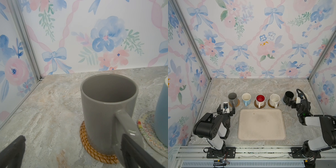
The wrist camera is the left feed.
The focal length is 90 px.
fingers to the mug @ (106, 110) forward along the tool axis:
2.8 cm
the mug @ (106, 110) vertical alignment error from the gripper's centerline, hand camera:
1.1 cm up
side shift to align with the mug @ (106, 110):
4.4 cm to the right
